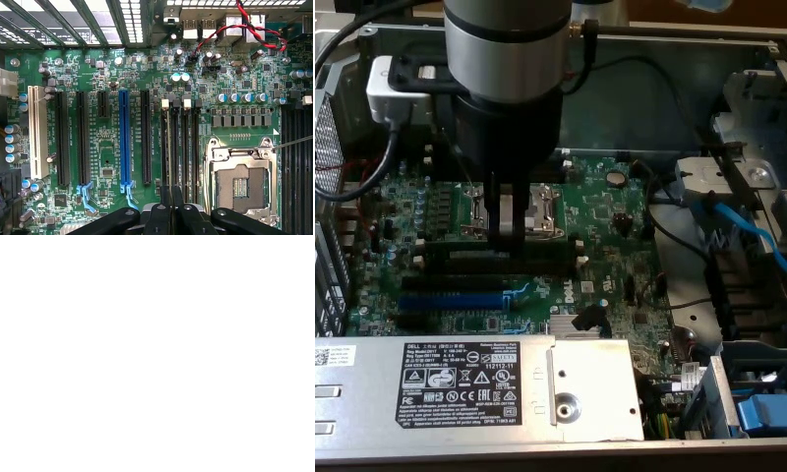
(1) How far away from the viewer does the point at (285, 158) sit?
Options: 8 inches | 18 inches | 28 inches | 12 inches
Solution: 8 inches
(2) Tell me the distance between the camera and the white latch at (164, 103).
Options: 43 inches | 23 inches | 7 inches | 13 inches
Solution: 7 inches
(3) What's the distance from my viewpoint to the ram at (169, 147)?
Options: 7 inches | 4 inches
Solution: 7 inches
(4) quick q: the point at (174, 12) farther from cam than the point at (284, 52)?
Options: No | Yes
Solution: No
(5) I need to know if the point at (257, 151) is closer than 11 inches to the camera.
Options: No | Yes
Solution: Yes
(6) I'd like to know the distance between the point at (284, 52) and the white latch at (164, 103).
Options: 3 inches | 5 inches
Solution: 5 inches
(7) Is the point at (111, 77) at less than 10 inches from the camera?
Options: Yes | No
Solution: Yes
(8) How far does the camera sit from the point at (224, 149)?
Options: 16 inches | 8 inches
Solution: 8 inches
